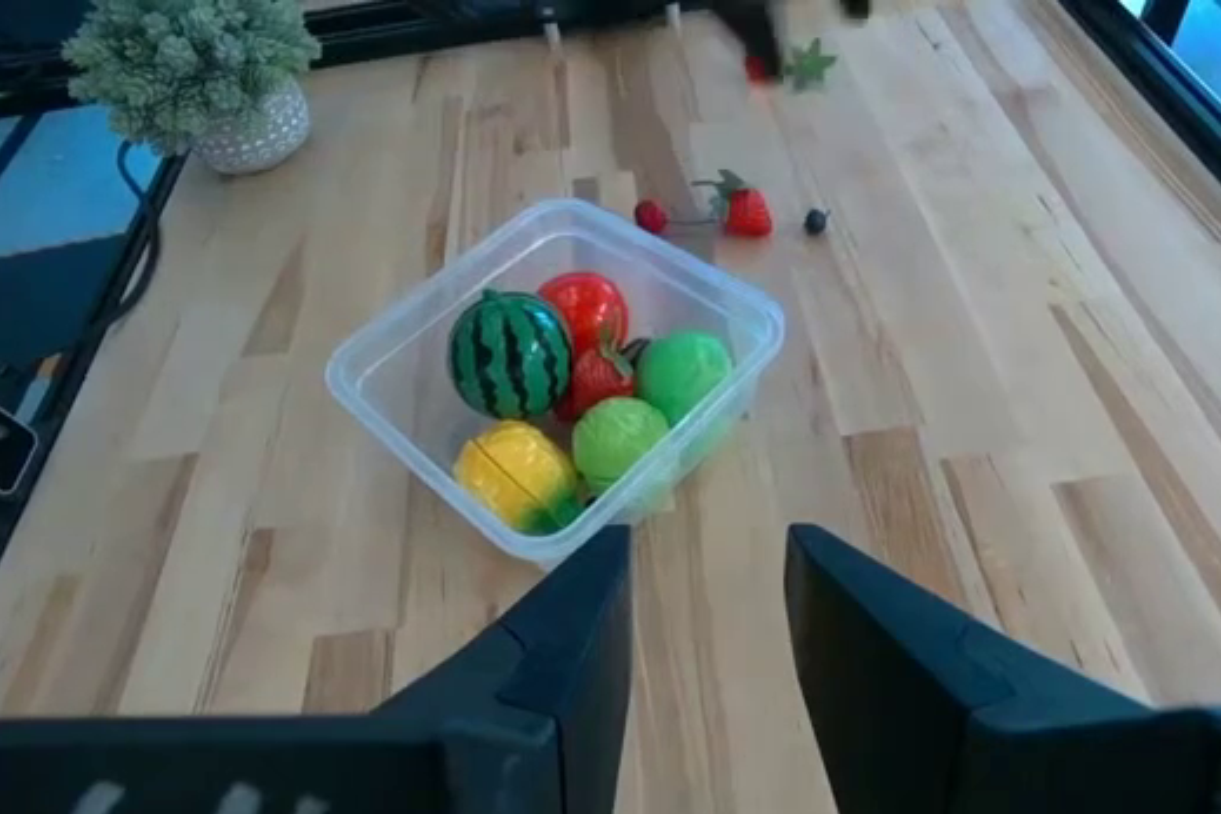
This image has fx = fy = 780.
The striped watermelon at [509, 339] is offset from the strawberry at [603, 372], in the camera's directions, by 4.5 centimetres to the left, 1.5 centimetres up and 0.6 centimetres back.
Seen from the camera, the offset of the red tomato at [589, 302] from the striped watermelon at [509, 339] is 3.6 centimetres to the right, 2.1 centimetres up and 2.3 centimetres forward.
